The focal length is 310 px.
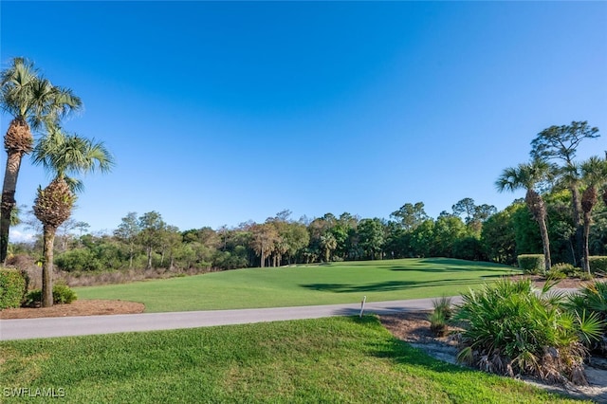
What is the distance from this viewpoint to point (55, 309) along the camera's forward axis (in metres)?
10.2

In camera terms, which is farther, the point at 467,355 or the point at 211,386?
the point at 467,355

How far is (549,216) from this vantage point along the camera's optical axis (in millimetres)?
38938

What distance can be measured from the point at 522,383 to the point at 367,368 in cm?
286

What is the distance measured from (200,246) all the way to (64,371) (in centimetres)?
4492

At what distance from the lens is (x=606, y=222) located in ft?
103

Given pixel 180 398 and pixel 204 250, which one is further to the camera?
pixel 204 250

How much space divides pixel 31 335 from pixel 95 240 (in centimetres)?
4676

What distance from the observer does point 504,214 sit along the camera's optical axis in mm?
51125

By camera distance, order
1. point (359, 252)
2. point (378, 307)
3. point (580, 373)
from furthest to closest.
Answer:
point (359, 252) > point (378, 307) > point (580, 373)

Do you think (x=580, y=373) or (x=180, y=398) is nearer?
(x=180, y=398)

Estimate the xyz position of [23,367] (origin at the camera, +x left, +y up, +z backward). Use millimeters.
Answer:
(5346, -3157, -5848)

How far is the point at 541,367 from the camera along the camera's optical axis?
619 cm

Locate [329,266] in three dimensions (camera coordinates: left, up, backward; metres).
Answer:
(-3.26, -8.11, -38.28)

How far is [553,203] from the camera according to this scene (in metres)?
37.8

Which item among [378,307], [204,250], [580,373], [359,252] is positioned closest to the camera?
[580,373]

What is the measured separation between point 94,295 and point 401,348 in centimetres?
1385

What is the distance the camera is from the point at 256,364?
630 cm

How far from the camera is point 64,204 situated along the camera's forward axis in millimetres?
11203

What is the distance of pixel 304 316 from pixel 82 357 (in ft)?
18.3

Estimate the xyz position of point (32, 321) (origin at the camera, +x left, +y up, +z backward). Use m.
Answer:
(7.75, -3.41, -8.77)

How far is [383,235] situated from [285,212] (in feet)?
74.6

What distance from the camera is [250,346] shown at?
23.0ft
